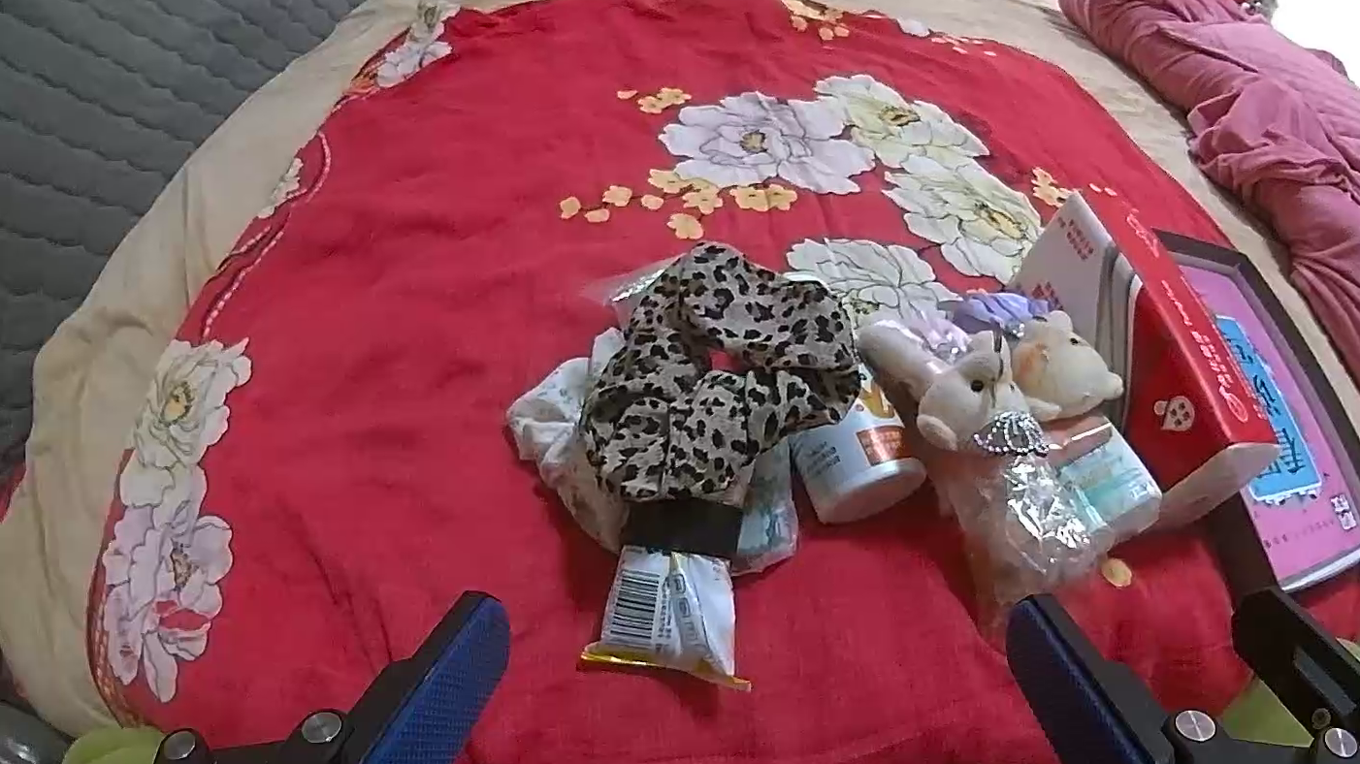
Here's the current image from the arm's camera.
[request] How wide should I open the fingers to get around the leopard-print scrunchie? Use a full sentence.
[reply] The leopard-print scrunchie is roughly 3.9 inches across.
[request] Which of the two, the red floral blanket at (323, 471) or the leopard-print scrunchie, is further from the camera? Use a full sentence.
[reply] Between the red floral blanket and the leopard-print scrunchie, the one lying at greater depth is the red floral blanket.
